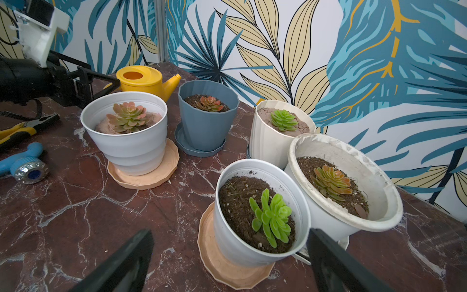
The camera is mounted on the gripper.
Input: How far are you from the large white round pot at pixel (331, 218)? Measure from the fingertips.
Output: approx. 18.6 cm
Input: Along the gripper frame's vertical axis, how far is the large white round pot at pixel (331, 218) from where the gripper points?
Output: down: 9.1 cm
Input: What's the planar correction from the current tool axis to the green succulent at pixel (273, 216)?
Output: right: 5.4 cm, then down: 8.2 cm
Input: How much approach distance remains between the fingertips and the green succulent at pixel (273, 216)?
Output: approx. 8.5 cm
